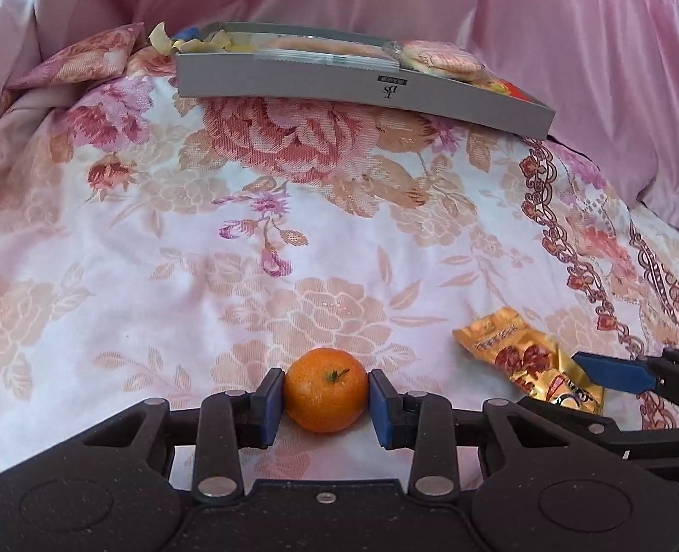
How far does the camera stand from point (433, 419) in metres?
0.087

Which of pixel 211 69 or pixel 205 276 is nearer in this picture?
pixel 205 276

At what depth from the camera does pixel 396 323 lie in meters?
0.196

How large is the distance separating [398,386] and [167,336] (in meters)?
0.108

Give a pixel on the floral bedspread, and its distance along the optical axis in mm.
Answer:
(174,247), 200 mm

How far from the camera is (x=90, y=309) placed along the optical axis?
0.484 feet

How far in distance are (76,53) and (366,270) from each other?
0.329 metres

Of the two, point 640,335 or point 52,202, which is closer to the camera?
point 52,202

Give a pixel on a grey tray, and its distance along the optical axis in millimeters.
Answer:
[362, 88], 253 millimeters

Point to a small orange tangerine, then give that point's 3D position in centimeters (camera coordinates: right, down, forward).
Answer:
[325, 390], at (-0.5, 4.1, 12.7)

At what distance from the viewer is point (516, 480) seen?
0.184ft

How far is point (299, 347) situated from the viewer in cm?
17.4

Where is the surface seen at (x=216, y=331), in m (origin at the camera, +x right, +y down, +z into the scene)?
(-0.058, 0.026, 0.168)

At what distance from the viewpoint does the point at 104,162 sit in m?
0.238

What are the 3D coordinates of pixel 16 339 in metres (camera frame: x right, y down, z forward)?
(-0.155, 0.029, 0.126)

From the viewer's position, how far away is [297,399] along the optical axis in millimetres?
128

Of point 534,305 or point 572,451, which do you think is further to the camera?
point 534,305

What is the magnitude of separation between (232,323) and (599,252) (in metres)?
0.339

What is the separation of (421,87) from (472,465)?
258mm

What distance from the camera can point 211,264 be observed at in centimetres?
19.6
